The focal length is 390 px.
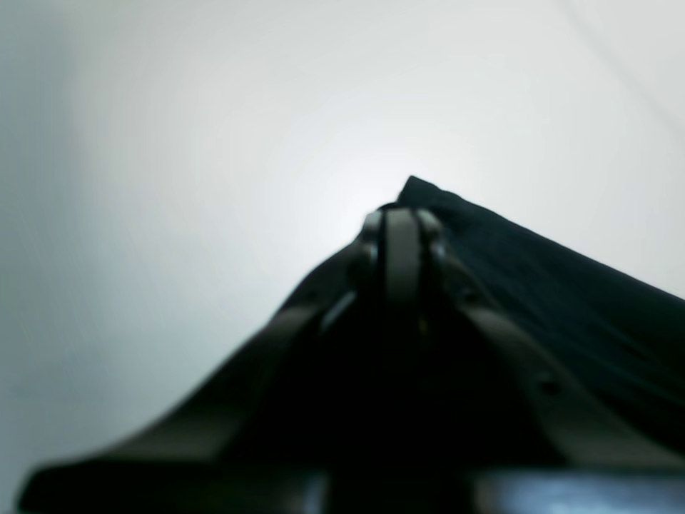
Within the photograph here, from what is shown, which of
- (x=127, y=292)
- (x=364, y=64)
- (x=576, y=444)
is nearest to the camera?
(x=576, y=444)

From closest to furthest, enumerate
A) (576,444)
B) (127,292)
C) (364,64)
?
(576,444) → (127,292) → (364,64)

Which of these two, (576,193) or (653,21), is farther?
(653,21)

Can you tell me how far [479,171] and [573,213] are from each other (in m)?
0.07

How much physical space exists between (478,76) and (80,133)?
238 millimetres

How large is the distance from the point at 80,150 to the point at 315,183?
0.359ft

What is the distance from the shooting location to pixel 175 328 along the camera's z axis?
17.1 cm

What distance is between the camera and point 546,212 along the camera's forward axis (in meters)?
0.22

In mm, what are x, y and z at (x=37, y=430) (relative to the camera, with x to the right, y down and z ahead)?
(-108, 62, 150)

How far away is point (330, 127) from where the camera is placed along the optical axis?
8.85 inches

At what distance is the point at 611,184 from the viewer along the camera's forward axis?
0.24 m

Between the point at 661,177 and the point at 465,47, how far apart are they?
0.17m

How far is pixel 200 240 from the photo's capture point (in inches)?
7.40

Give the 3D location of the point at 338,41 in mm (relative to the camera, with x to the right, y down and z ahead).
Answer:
(-2, -140, 255)

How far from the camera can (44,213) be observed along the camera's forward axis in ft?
0.60

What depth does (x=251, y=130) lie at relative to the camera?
0.22 meters

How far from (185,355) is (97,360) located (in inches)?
1.24

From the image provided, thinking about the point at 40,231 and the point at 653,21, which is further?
the point at 653,21

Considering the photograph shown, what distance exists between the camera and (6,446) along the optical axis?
0.483 ft

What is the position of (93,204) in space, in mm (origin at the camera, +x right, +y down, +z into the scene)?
(-110, -24, 188)

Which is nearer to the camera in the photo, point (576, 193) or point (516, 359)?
point (516, 359)

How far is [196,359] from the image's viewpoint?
16.6 centimetres

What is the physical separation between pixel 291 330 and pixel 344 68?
0.702ft
